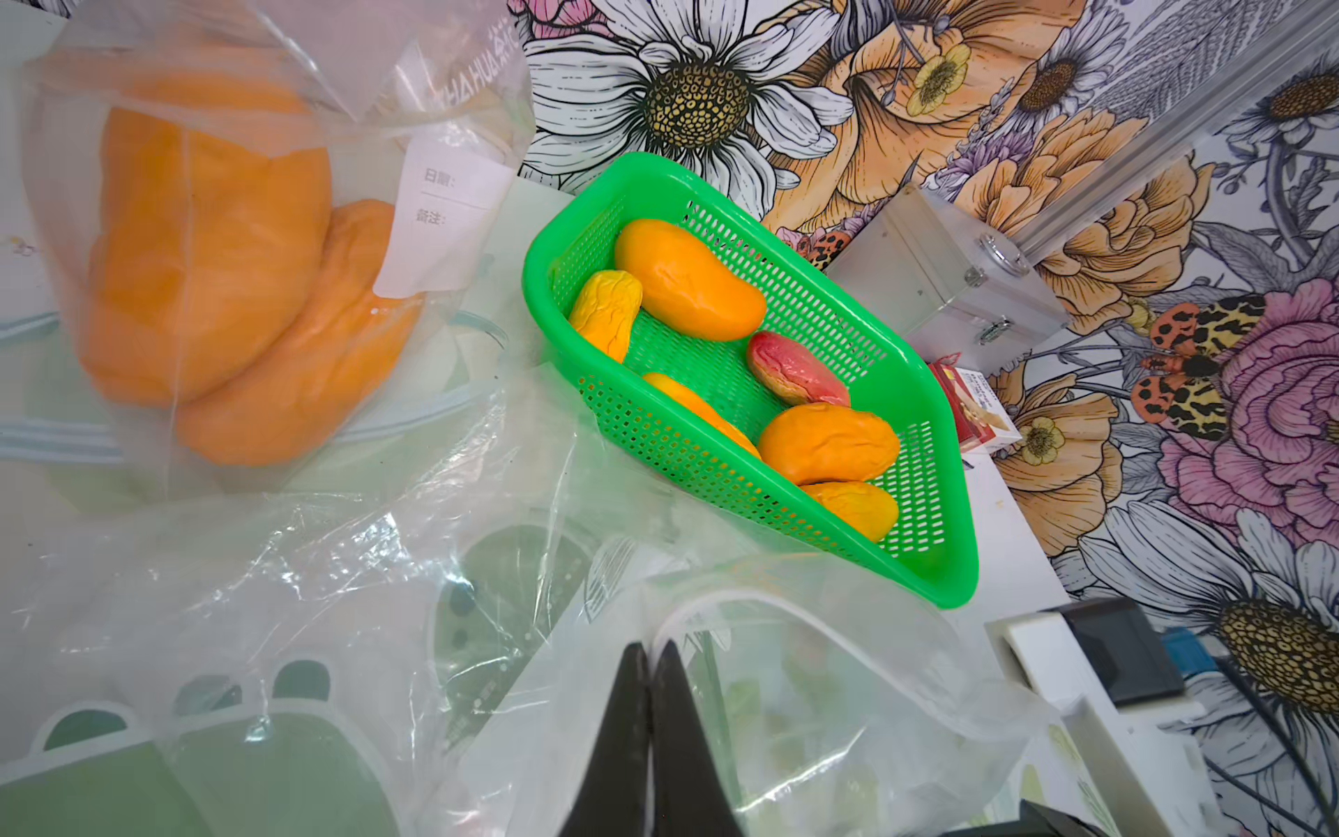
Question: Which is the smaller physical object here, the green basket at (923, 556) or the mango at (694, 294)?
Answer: mango

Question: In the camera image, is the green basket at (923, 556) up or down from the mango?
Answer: down

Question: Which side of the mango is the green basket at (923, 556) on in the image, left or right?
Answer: right

